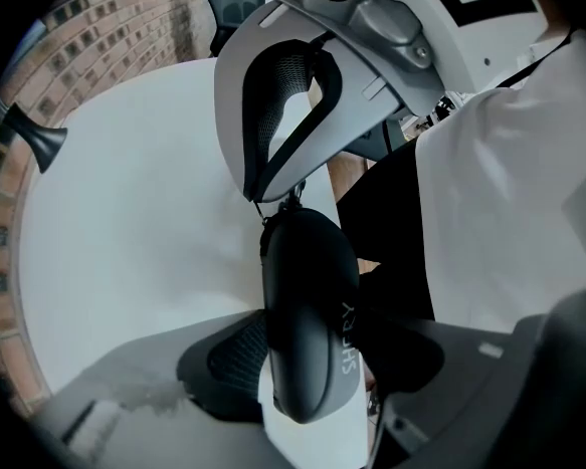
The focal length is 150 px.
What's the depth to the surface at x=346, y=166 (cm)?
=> roughly 109.2 centimeters
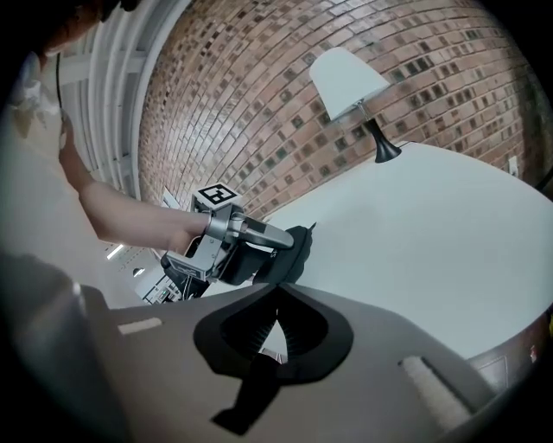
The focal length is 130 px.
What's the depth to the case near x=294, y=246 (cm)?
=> roughly 20.6 centimeters
